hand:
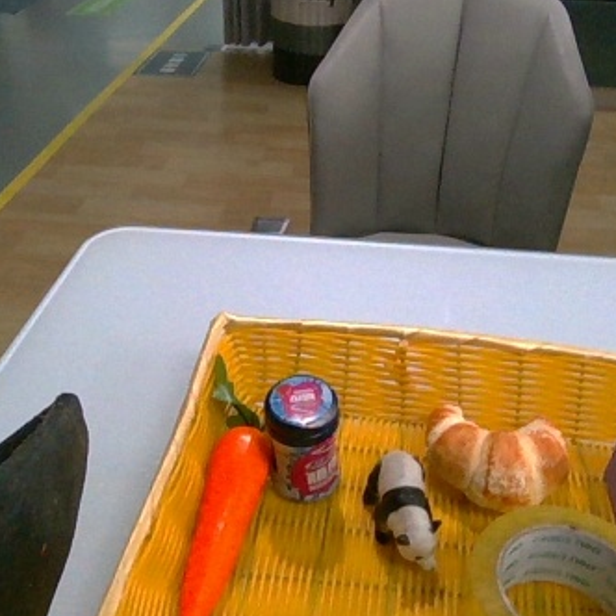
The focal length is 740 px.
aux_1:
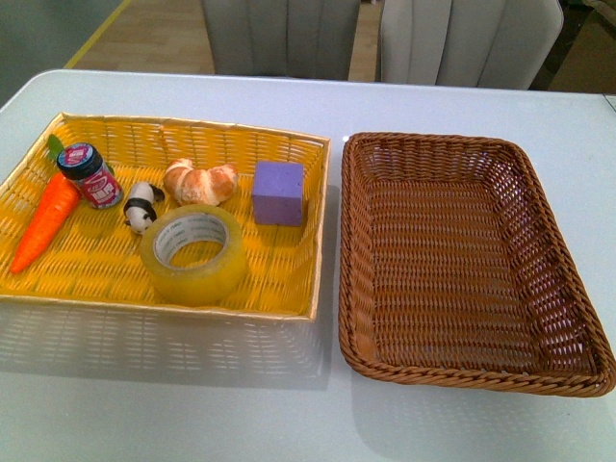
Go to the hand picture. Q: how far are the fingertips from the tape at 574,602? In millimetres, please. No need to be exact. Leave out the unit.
413

